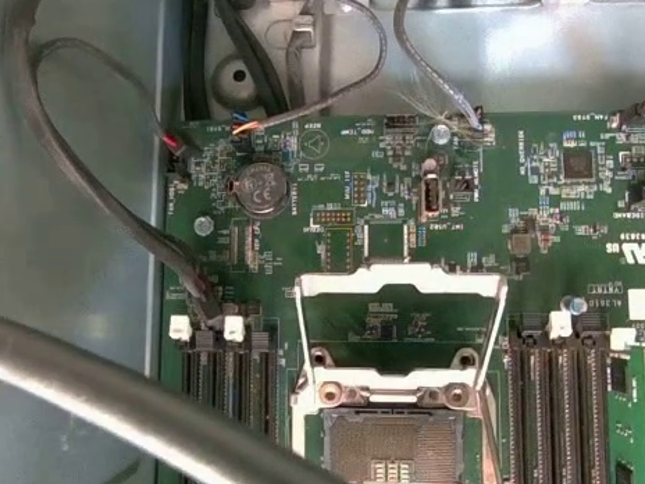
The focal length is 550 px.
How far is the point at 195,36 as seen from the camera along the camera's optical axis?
9.74 inches

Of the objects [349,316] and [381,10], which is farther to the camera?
[381,10]

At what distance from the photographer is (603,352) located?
0.194m

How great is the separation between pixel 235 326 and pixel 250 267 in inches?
1.14

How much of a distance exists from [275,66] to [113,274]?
0.120 m

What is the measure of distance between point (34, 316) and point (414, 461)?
13.6cm

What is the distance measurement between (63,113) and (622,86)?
213 millimetres

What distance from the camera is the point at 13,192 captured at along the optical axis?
0.425ft

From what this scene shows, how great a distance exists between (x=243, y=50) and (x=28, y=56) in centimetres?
12.7

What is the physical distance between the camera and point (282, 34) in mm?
248

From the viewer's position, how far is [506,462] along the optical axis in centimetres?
19.9

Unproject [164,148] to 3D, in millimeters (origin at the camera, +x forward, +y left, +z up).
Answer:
(224, 64, 38)

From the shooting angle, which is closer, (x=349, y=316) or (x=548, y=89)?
(x=349, y=316)

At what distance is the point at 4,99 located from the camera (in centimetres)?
12.7

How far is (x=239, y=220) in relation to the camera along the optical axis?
220mm

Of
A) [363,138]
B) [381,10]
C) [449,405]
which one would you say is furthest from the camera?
[381,10]

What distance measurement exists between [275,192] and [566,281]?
0.115 meters

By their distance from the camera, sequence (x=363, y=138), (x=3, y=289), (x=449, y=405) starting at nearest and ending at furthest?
(x=3, y=289), (x=449, y=405), (x=363, y=138)

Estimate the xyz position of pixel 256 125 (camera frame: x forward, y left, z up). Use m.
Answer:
(0.204, 0.024, 0.043)

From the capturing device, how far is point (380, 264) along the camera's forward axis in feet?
0.507

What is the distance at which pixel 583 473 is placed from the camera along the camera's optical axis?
19.4 cm

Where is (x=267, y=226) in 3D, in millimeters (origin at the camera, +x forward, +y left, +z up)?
(219, 22, 6)

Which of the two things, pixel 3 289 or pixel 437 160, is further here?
pixel 437 160
